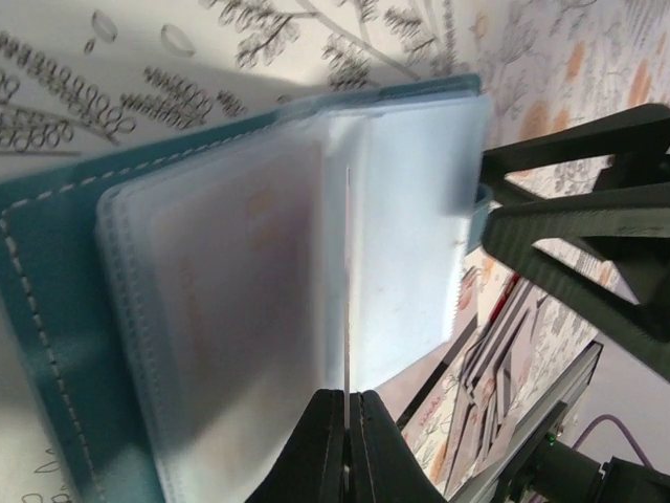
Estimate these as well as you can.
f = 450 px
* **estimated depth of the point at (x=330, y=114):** 112 millimetres
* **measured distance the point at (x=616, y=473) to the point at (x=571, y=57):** 434 millimetres
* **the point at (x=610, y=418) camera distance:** 738 millimetres
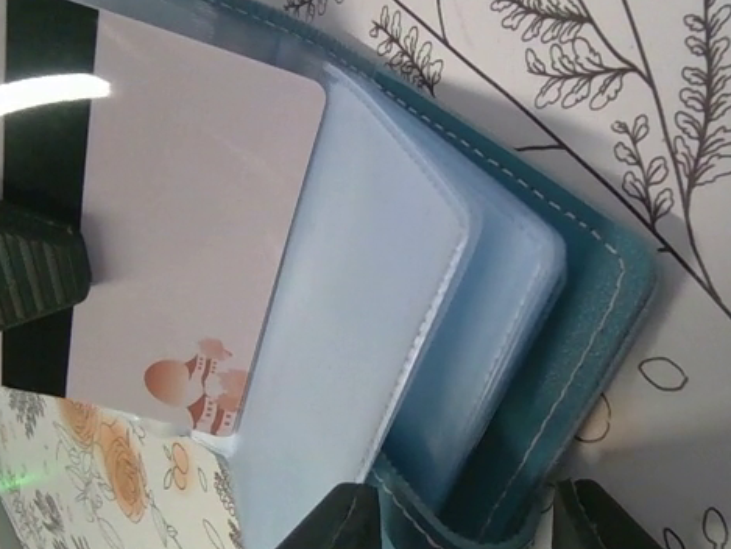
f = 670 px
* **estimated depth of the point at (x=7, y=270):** 127 millimetres
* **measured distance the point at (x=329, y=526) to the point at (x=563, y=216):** 48 millimetres
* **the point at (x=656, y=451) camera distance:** 83 millimetres
